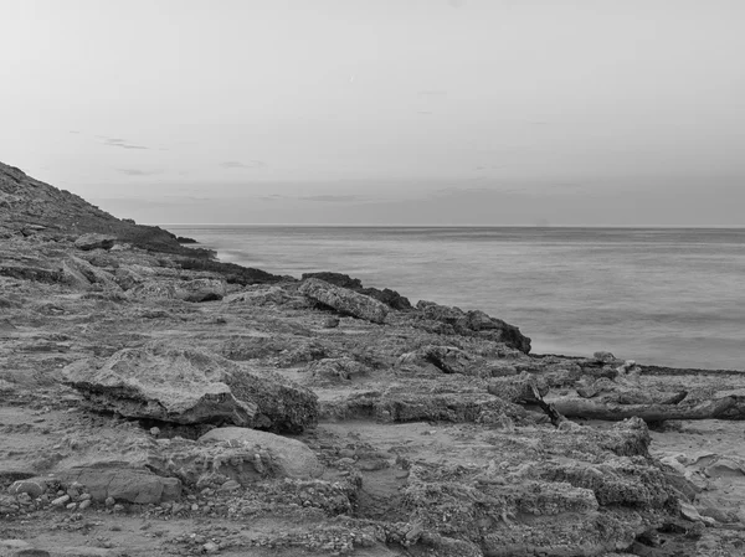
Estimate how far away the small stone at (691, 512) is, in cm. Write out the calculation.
Edges: (679, 504), (701, 520)
True span ~ 25.7 cm
Span in the image = sqrt((701 - 679)**2 + (520 - 504)**2) = 27 px
Focal length ~ 710 px
Depth = focal length * true span / span in the image = 710 * 25.7 / 27 = 675.8 cm
